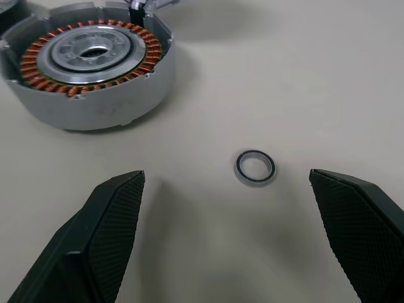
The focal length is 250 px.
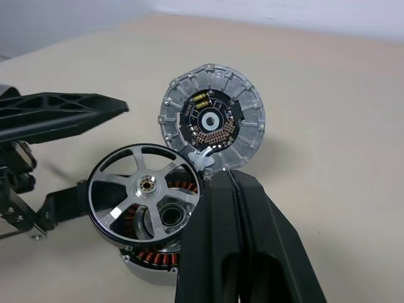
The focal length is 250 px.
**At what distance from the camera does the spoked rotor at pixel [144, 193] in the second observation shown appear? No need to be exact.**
17 cm

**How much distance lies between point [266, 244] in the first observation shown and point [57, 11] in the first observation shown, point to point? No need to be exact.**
18 cm

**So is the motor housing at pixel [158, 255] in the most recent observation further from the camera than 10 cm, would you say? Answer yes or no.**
Yes

